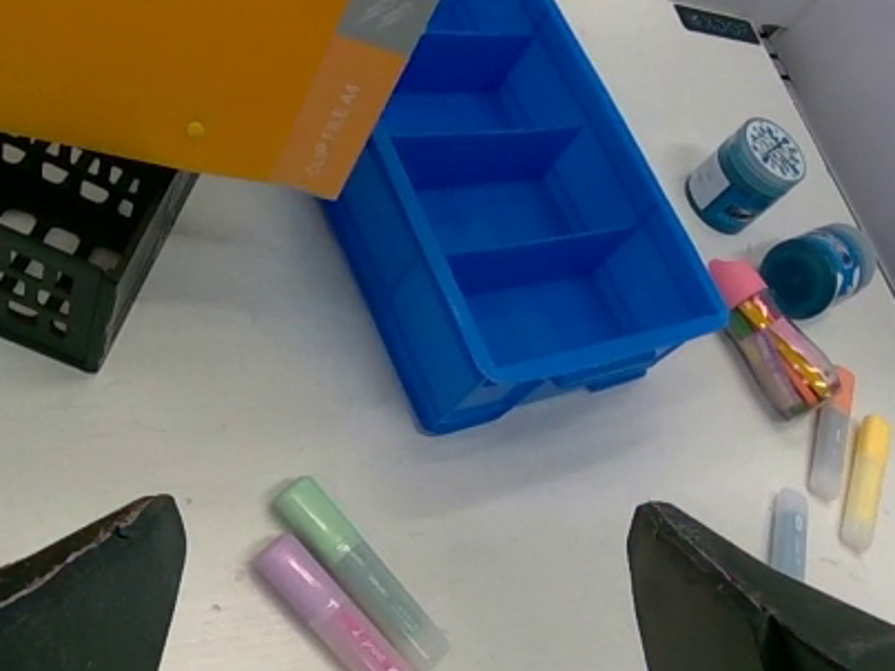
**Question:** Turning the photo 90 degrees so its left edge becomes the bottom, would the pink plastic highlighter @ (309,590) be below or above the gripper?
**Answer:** below

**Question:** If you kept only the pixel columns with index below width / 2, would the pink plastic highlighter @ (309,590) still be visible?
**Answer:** yes

